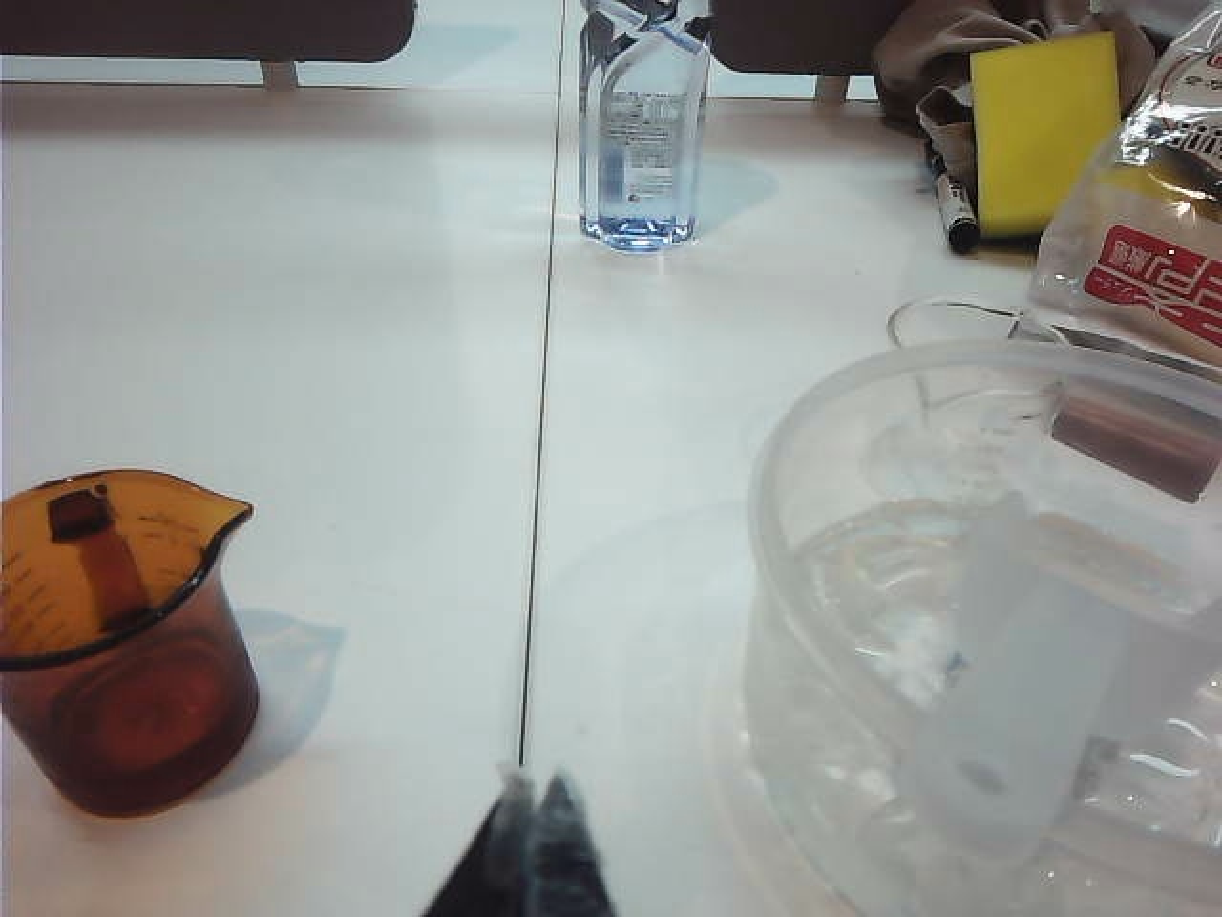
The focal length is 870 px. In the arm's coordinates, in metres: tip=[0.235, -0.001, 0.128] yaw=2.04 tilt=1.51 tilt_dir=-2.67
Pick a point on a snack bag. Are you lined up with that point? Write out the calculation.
Snack bag: at (1156, 230)
Where the gripper would land if lowered straight down: below the image
Error right in the image ≈ 0.208 m
Error up in the image ≈ 0.270 m
Image right, in the arm's axes = (cos(yaw), sin(yaw)) = (cos(2.04), sin(2.04)) = (-0.452, 0.892)
Image up, in the arm's axes = (-sin(yaw), cos(yaw)) = (-0.892, -0.452)
Move = error right × image right + error up × image up = 0.208 × (-0.452, 0.892) + 0.270 × (-0.892, -0.452) = (-0.335, 0.063) m
Target = tip + move = (0.235, -0.001) + (-0.335, 0.063) = (-0.100, 0.062) m
Distance to move = √((-0.335)² + 0.063²) = 0.341 m
Lined up (within 0.02 m)? 0.341 ≥ 0.02, so no
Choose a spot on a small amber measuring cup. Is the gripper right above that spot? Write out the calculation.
Small amber measuring cup: at (121, 640)
Where the gripper would land if lowered straight down: below the image
Error right in the image ≈ -0.088 m
Error up in the image ≈ 0.058 m
Image right, in the arm's axes = (cos(yaw), sin(yaw)) = (cos(2.04), sin(2.04)) = (-0.452, 0.892)
Image up, in the arm's axes = (-sin(yaw), cos(yaw)) = (-0.892, -0.452)
Move = error right × image right + error up × image up = -0.088 × (-0.452, 0.892) + 0.058 × (-0.892, -0.452) = (-0.012, -0.105) m
Target = tip + move = (0.235, -0.001) + (-0.012, -0.105) = (0.223, -0.106) m
Distance to move = √((-0.012)² + (-0.105)²) = 0.106 m
Lined up (within 0.02 m)? 0.106 ≥ 0.02, so no
